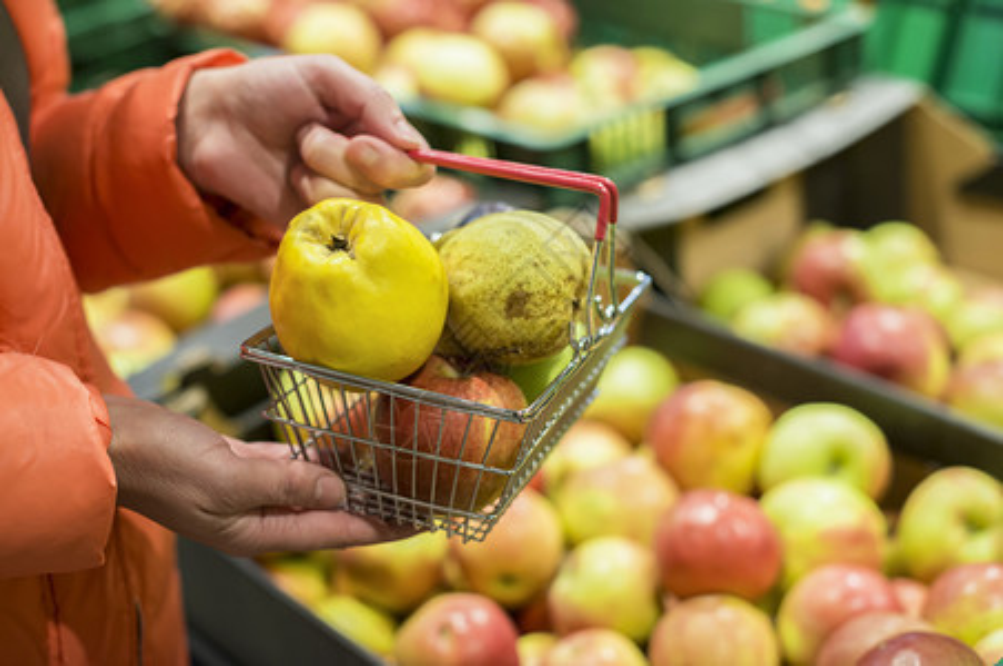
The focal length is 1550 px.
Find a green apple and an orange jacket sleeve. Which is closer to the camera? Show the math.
Green apple: pixel (826, 449), depth: about 108.7 cm
Orange jacket sleeve: pixel (129, 180), depth: about 84.6 cm
Compare the depths: 84.6 < 108.7
Answer: orange jacket sleeve
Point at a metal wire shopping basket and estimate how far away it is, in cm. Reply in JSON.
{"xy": [427, 425], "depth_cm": 72.6}
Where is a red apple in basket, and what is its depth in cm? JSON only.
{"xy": [449, 438], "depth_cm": 72.9}
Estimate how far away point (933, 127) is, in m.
1.47
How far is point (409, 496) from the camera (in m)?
0.75
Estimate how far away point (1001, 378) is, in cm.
114.7
